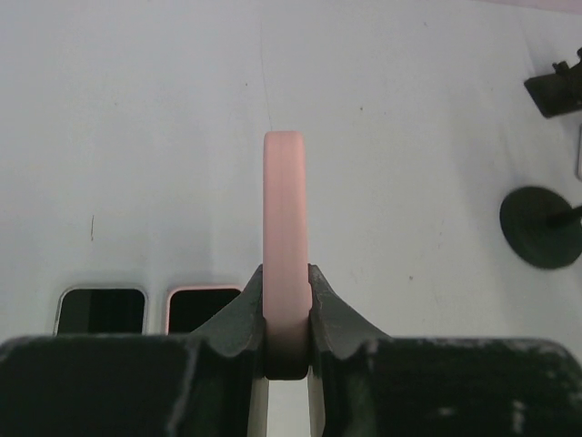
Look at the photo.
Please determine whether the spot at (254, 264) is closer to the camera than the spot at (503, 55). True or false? True
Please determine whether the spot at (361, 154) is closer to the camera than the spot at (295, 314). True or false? False
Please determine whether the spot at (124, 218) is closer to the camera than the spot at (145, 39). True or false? True
